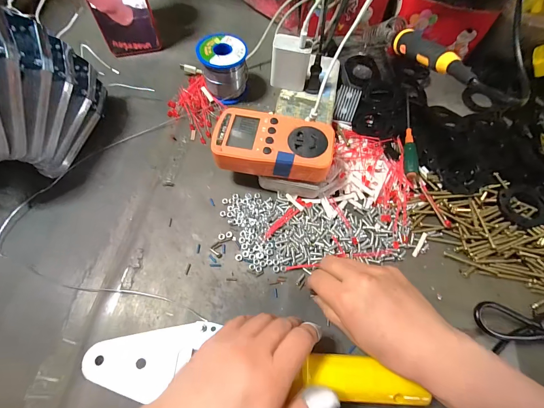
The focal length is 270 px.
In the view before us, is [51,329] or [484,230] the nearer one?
[51,329]

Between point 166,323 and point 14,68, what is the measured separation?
0.906 feet

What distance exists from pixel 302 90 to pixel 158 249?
0.894ft

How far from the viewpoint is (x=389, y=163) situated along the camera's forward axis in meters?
0.346

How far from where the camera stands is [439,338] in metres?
0.192

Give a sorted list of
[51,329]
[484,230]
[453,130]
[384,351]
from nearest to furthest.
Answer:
1. [384,351]
2. [51,329]
3. [484,230]
4. [453,130]

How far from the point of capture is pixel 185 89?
1.265 feet

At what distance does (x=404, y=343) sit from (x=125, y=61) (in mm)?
510

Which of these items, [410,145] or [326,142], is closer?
[326,142]

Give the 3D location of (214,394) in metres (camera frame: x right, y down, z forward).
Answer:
(-0.036, 0.119, 0.168)

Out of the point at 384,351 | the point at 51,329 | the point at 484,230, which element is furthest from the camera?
the point at 484,230

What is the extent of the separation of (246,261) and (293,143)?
0.135m

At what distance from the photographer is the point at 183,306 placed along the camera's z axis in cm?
26.9

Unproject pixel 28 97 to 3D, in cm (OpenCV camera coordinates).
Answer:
(-24.1, -10.5, 26.8)

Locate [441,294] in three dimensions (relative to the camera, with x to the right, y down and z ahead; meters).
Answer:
(0.183, 0.097, 0.292)

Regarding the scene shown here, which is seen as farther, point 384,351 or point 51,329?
point 51,329

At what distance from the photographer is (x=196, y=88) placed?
1.275ft

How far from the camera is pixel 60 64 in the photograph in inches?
11.46

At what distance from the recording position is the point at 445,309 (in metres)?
0.286

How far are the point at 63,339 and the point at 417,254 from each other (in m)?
0.368

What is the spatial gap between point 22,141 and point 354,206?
1.195ft

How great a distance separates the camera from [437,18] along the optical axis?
40.1 centimetres

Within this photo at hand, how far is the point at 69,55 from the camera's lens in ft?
0.994
